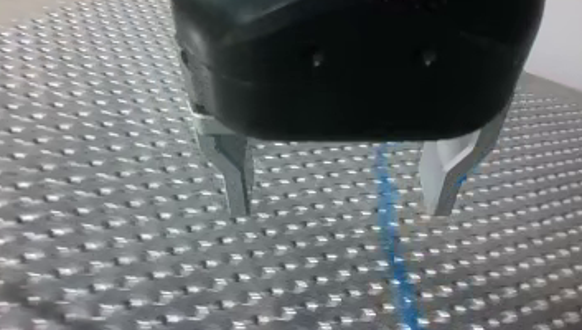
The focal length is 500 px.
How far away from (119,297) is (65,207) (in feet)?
0.236

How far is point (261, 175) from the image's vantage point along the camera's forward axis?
34.6 centimetres

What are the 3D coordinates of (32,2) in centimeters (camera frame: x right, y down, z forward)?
(-24.5, -15.4, 48.3)

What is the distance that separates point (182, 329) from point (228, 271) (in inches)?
1.70

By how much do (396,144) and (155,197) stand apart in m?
0.208

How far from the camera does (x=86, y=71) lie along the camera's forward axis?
40.5 centimetres

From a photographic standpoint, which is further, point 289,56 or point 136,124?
point 136,124

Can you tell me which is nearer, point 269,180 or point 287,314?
point 287,314

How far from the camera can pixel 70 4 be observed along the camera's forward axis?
19.60 inches

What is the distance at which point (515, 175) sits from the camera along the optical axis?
422 millimetres

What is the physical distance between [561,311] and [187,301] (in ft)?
0.738

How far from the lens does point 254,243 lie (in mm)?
294

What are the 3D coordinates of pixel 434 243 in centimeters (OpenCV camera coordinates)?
(9.5, 5.2, 32.9)

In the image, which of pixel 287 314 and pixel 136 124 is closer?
pixel 287 314

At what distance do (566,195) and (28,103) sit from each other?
16.60 inches

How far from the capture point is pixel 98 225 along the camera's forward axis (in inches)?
11.04

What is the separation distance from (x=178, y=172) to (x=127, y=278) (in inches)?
3.60

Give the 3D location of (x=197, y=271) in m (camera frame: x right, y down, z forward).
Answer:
(-0.050, 0.057, 0.269)

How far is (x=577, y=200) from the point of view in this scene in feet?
1.352

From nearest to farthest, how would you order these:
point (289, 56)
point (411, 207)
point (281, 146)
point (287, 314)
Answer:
point (289, 56) → point (287, 314) → point (411, 207) → point (281, 146)

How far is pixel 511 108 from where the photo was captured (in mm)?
531

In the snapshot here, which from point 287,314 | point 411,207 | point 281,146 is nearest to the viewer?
point 287,314

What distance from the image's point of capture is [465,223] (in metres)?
0.356
